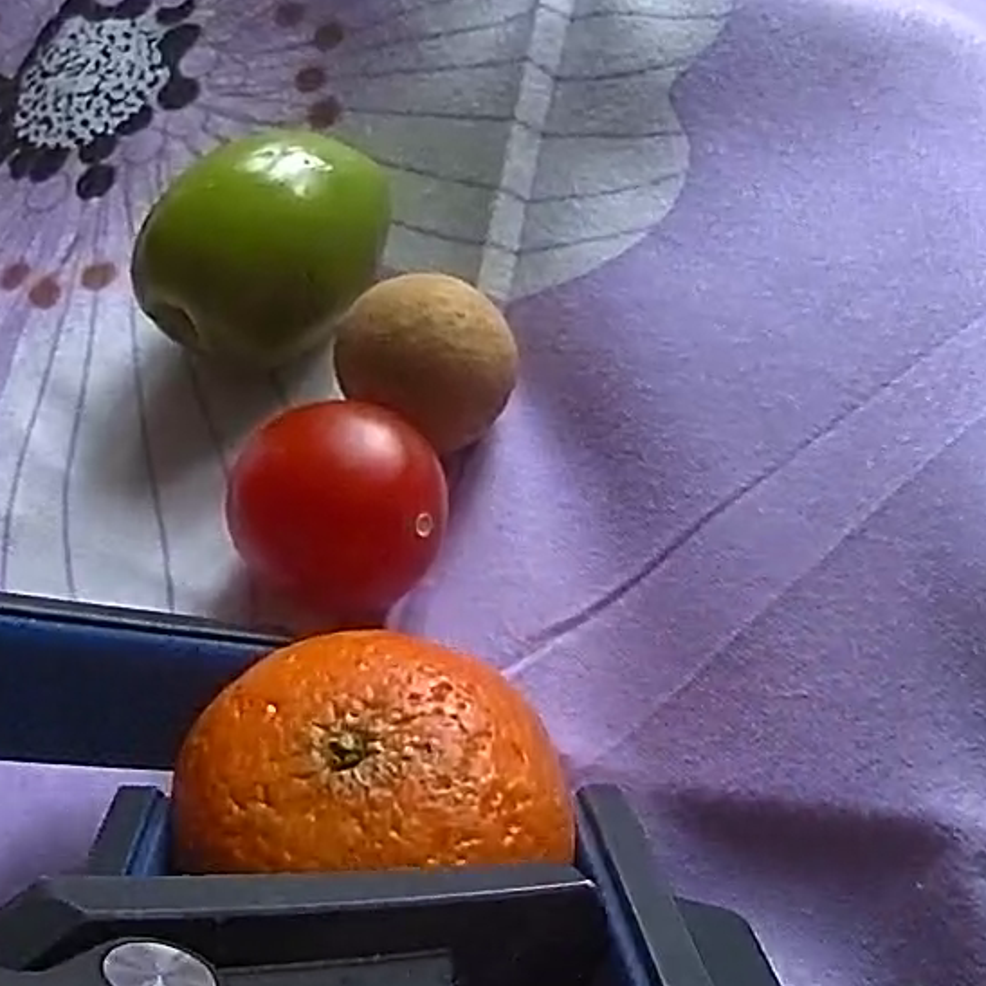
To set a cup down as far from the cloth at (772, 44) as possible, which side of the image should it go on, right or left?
left
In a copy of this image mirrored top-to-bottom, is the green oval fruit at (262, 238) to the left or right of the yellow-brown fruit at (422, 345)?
left
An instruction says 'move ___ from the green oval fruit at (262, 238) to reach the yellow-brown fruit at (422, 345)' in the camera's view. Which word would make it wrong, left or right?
left
